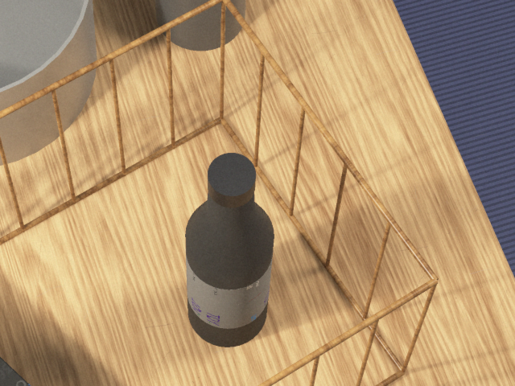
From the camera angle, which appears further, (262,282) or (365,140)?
(365,140)

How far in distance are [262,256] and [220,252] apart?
3.2 centimetres

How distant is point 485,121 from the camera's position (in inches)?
87.91

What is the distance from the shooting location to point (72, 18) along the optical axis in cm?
123.8

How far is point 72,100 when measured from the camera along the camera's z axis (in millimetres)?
1174

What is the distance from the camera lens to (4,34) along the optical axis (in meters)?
1.230

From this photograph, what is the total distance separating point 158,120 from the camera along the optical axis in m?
1.204

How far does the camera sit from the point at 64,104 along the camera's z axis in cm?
116.3

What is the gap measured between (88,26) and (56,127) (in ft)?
0.292

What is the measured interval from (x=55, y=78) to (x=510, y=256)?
3.791 ft

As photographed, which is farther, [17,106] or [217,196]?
[17,106]

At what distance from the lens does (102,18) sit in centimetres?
124.4

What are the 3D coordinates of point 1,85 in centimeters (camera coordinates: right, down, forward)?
(-20.6, -8.6, 120.9)

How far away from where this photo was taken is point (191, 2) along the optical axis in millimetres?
1169

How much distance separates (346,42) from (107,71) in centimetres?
19.8

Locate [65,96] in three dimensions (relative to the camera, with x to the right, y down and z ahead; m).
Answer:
(-0.147, -0.074, 1.153)

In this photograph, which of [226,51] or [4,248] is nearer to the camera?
[4,248]
